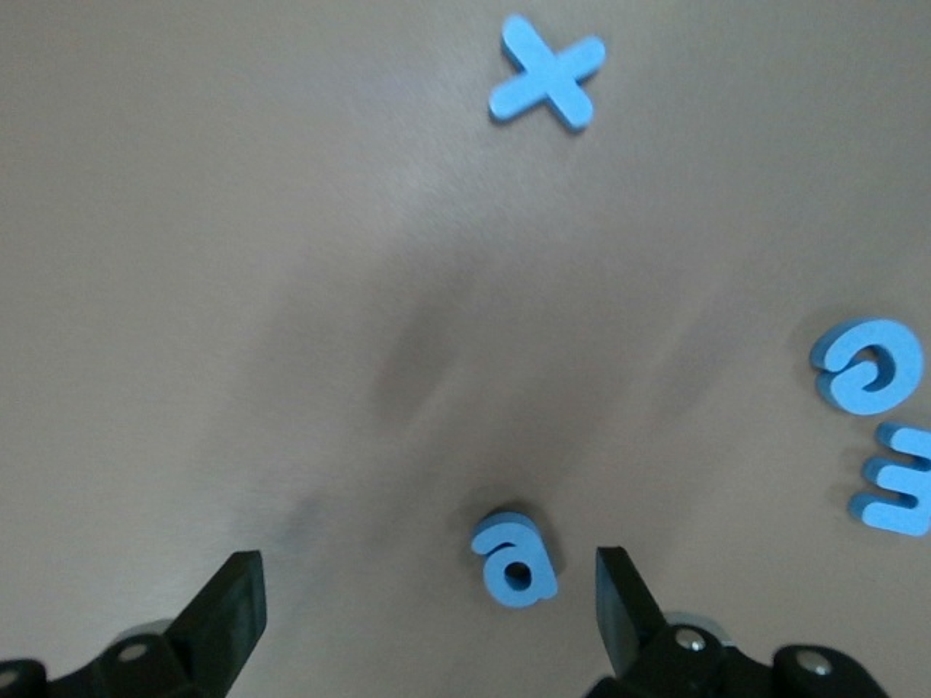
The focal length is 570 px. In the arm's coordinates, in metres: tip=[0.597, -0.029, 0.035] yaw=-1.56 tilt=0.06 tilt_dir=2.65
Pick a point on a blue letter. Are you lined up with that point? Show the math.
Blue letter: at (854, 386)
Spot straight below the gripper: (439, 506)
Gap right in the image ≈ 0.138 m
Gap up in the image ≈ 0.043 m
Image right, in the arm's axes = (cos(yaw), sin(yaw)) = (cos(-1.56), sin(-1.56)) = (0.011, -1.000)
Image up, in the arm's axes = (-sin(yaw), cos(yaw)) = (1.000, 0.011)
Move = gap right × image right + gap up × image up = 0.138 × (0.011, -1.000) + 0.043 × (1.000, 0.011) = (0.045, -0.138) m
Target = tip + move = (0.597, -0.029) + (0.045, -0.138) = (0.642, -0.167) m
Distance to move = √(0.045² + (-0.138)²) = 0.145 m
Lined up (within 0.02 m)? 0.145 ≥ 0.02, so no
